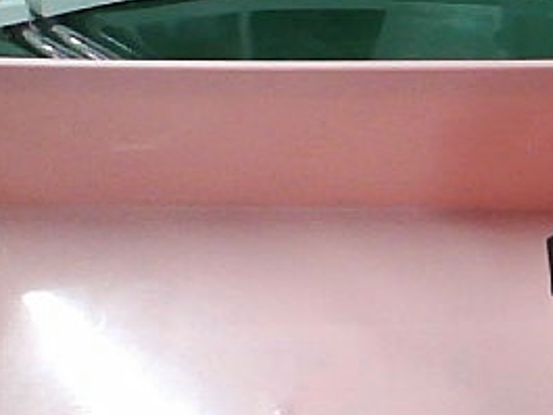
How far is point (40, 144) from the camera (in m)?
0.466
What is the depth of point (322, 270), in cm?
49.1
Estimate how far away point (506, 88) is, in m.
0.450
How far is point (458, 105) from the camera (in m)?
0.456
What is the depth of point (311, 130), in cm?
46.7
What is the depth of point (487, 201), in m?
0.509
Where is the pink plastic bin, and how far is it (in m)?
(251, 368), 0.456 m
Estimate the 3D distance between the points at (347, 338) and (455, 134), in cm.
10.6
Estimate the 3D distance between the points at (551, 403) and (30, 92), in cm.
26.3
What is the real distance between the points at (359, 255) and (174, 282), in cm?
8.9
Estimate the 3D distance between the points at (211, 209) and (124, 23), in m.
1.202
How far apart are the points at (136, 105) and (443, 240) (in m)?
0.161
